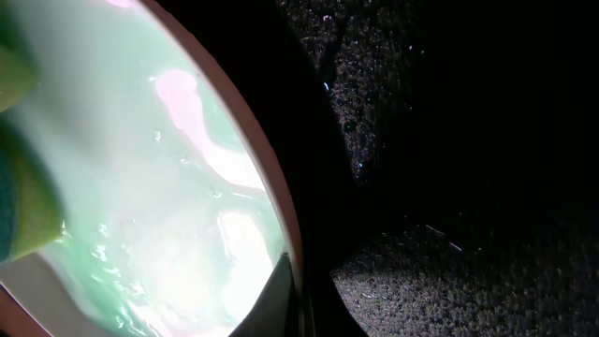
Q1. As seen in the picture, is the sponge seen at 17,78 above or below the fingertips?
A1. above

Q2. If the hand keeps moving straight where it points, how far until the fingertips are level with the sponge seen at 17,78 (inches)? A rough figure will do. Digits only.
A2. 2

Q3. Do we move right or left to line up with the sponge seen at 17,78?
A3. left

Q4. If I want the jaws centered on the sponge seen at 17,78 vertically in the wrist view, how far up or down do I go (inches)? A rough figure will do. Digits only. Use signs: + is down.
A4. -2

